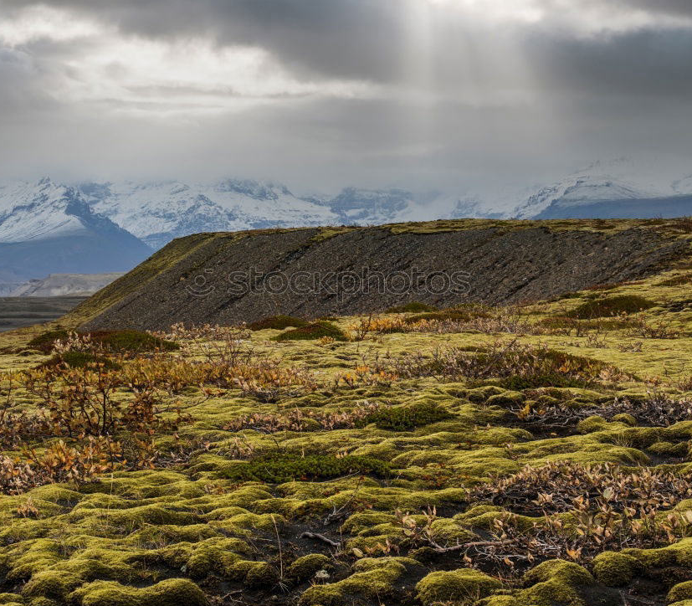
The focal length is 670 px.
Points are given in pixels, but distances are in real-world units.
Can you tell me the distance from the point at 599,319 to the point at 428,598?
2685 cm

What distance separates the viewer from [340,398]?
16.2 meters

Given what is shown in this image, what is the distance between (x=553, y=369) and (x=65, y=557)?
13.0m

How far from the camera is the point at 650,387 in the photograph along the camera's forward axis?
51.1 ft

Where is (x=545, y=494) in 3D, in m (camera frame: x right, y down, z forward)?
(2.64, 2.54, 9.10)

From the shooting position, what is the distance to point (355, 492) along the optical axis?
32.3 feet

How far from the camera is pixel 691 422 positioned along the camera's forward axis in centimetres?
1267

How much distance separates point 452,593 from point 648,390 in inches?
375

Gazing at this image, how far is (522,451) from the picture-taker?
465 inches

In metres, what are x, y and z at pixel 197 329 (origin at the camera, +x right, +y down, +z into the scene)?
(-6.90, 1.22, 31.06)

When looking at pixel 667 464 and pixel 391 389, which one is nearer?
pixel 667 464

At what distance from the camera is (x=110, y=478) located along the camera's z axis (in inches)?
423

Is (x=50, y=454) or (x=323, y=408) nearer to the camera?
(x=50, y=454)

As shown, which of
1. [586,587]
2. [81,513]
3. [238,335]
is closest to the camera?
[586,587]

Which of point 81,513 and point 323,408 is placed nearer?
point 81,513

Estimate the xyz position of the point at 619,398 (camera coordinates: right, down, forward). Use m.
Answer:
(5.95, 2.08, 14.89)

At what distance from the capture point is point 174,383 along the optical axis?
1792 cm

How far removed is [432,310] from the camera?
4030 cm

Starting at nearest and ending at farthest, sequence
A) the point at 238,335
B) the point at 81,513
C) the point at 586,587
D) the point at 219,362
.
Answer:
1. the point at 586,587
2. the point at 81,513
3. the point at 219,362
4. the point at 238,335

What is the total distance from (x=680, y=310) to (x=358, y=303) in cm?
4605

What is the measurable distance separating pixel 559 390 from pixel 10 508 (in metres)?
11.2

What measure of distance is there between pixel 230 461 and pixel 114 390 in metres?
7.42

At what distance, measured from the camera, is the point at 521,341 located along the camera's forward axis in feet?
78.5
